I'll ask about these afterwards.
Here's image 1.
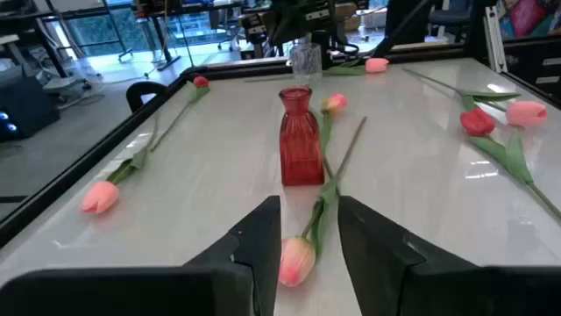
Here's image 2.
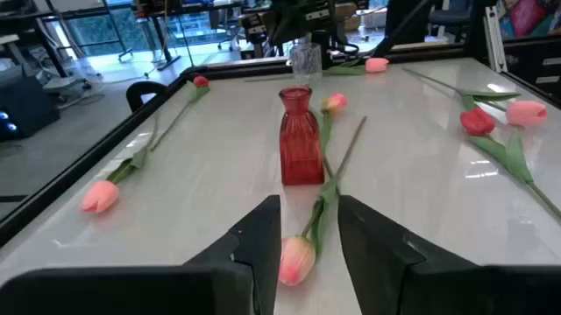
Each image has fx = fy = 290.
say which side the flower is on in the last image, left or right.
Right

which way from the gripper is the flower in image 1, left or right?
Right

